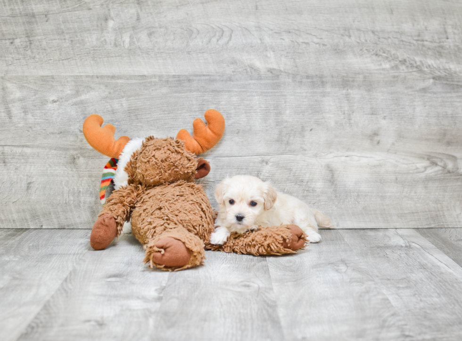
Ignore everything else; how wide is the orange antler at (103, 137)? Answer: 58 mm
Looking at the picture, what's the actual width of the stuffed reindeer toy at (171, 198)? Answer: 307 mm
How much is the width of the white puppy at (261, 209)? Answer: 86 mm
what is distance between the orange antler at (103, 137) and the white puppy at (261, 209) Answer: 336 mm
